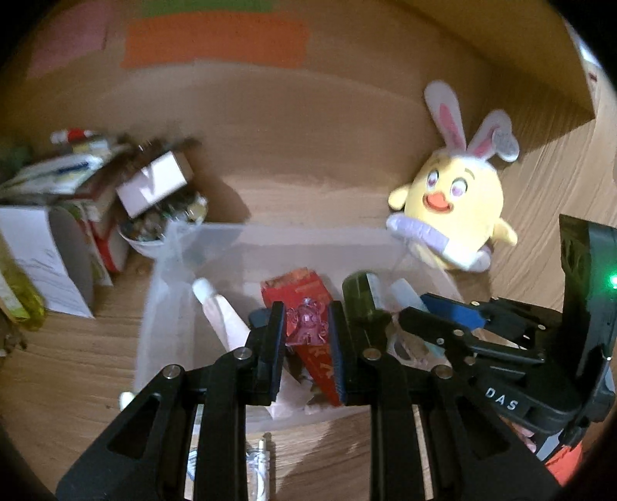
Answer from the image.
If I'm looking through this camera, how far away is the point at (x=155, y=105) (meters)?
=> It's roughly 0.187 meters from the lens.
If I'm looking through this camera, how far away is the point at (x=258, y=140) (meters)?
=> It's roughly 0.261 meters from the lens.
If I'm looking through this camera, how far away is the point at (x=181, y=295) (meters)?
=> It's roughly 0.187 meters from the lens.
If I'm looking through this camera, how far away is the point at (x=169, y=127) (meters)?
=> It's roughly 0.211 meters from the lens.
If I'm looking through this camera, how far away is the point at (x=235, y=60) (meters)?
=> It's roughly 0.185 meters from the lens.
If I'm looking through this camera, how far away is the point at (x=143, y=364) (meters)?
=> It's roughly 0.093 meters from the lens.
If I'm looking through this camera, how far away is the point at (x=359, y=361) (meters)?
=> That's 0.074 meters.
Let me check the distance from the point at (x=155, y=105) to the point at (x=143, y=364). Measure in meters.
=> I'd say 0.255 meters.
